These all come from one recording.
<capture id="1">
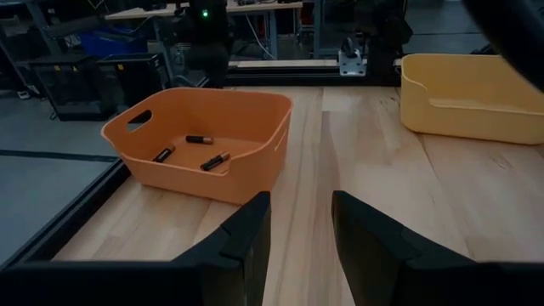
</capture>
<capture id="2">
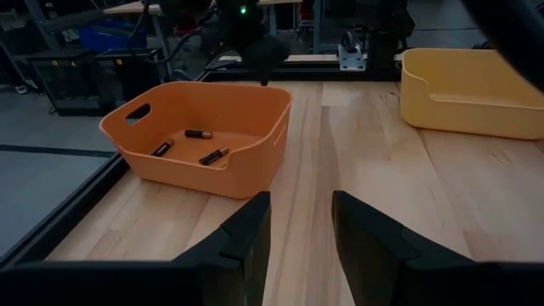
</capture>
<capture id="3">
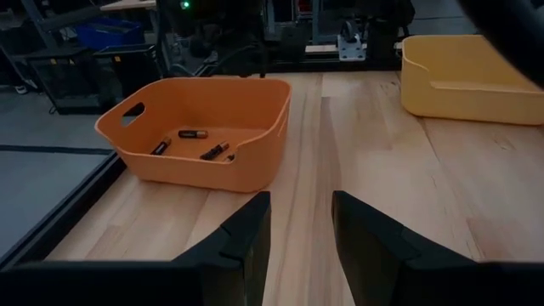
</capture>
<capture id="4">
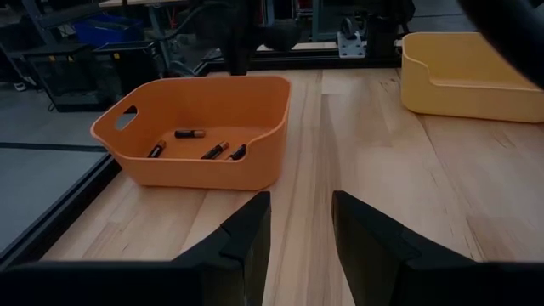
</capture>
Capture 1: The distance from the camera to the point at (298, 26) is 3.43 meters.
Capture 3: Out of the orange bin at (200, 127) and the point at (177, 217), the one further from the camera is the orange bin at (200, 127).
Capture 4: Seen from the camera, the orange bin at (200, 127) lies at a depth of 0.40 meters.
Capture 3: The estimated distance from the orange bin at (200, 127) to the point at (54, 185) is 1.80 meters.
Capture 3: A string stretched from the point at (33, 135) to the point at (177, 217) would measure 2.71 meters.
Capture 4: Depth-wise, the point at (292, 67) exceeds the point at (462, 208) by 0.31 meters.
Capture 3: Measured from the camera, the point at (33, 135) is 2.23 meters away.
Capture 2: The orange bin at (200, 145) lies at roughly 0.39 meters from the camera.
